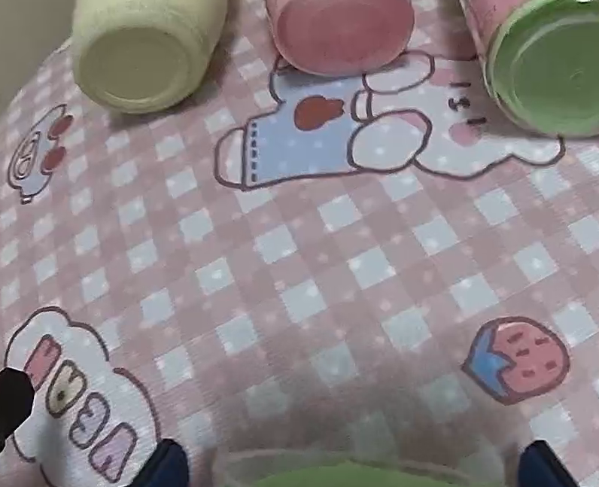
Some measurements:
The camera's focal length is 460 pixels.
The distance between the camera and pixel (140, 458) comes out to 14 centimeters.
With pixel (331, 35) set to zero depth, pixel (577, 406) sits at -6 centimeters.
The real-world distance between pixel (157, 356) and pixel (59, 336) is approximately 5 centimeters.
